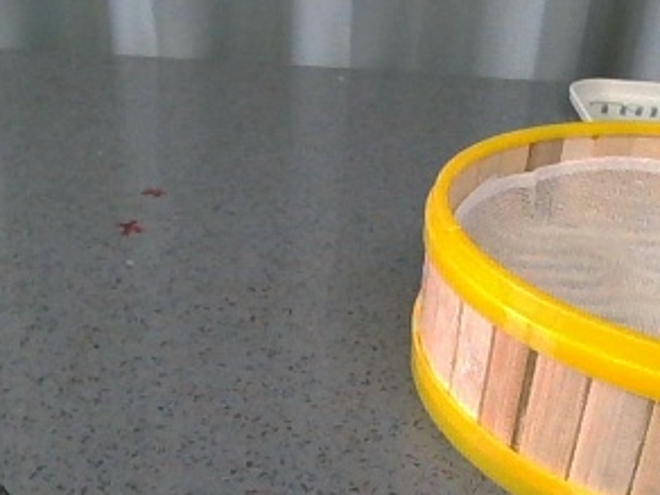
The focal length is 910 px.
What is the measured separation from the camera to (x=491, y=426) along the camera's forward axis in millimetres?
274

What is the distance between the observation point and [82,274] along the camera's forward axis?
1.311 ft

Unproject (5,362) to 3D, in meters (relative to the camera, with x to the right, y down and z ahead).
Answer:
(-0.120, 0.043, 0.330)

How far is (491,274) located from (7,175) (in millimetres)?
339

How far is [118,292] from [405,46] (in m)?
0.434

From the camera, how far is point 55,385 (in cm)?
31.8

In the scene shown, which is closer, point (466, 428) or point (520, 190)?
point (466, 428)

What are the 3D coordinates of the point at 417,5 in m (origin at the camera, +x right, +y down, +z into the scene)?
(0.068, -0.186, 0.736)

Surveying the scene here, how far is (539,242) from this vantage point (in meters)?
0.373

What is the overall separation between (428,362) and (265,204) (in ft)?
0.650

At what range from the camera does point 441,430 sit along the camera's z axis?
30.0cm

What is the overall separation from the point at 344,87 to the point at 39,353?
0.439 meters

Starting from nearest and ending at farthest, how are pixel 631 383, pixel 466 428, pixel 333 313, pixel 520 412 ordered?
pixel 631 383 → pixel 520 412 → pixel 466 428 → pixel 333 313

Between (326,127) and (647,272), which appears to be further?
(326,127)

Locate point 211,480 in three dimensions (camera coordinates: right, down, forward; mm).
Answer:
(-37, 72, 272)

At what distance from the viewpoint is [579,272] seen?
353mm

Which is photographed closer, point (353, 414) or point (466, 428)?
point (466, 428)

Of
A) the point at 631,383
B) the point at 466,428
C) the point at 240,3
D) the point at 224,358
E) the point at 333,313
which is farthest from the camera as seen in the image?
the point at 240,3

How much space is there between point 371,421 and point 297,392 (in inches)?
1.22

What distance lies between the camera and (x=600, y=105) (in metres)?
0.703

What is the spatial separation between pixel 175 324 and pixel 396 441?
11.3cm

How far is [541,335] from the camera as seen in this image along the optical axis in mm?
248

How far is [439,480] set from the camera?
276mm
